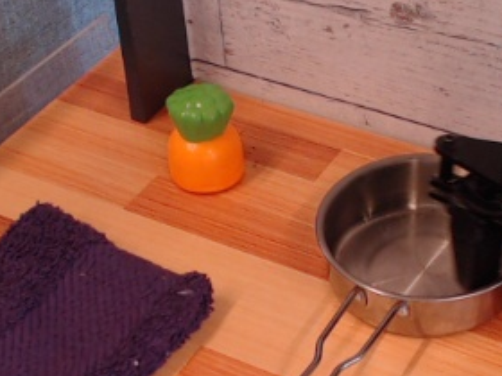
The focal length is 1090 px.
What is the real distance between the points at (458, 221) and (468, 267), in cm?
2.4
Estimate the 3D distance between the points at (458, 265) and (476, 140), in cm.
5.6
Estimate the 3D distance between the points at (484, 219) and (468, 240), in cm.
1.3
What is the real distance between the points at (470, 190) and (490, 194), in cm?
1.0
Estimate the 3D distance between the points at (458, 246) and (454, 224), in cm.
1.1
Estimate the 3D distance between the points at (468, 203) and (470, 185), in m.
0.009
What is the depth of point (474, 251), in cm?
47.2
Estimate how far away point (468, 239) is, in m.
0.469
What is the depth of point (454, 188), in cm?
47.2
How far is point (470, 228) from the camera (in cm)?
46.5
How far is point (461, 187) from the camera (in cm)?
46.5
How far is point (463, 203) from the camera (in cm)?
46.1
